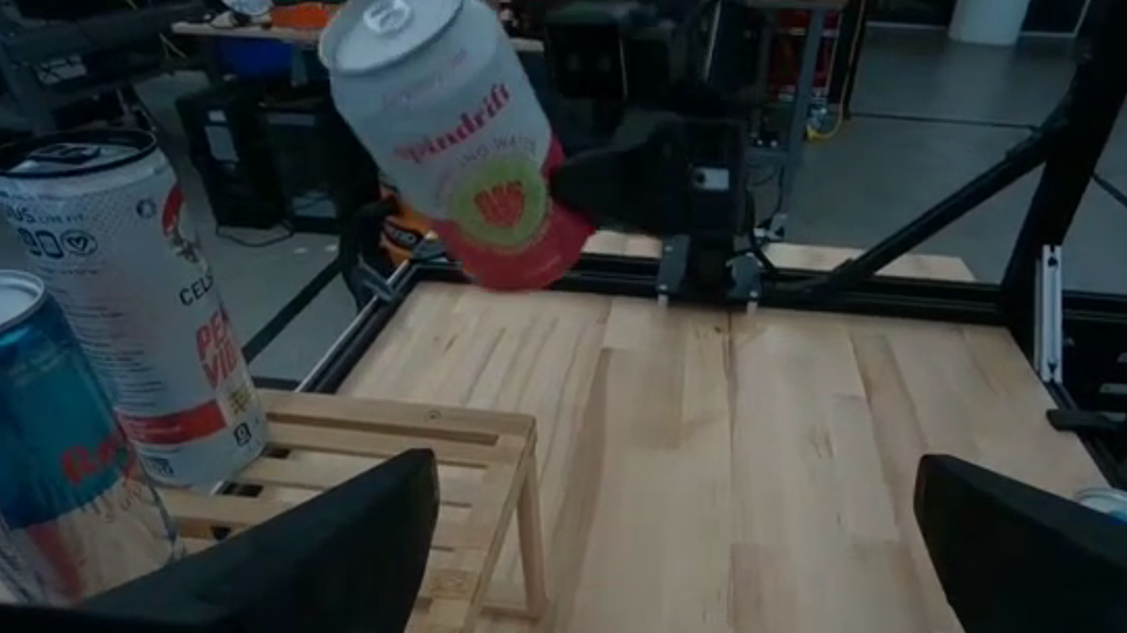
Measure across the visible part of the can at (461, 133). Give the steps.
Actual size ~ 6.6 cm
Edge pixels: (381, 172), (537, 98)
Size in the image = sqrt((537 - 381)**2 + (172 - 98)**2) = 173 px
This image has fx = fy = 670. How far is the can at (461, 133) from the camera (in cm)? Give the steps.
Distance from the camera = focal length * actual size / size in the image = 670 * 6.6 / 173 = 25.6 cm
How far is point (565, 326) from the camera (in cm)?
77.3
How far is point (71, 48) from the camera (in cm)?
295.2
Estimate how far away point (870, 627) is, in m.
0.469
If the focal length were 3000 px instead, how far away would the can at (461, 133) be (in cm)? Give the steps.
Distance from the camera = focal length * actual size / size in the image = 3000 * 6.6 / 173 = 114.5 cm
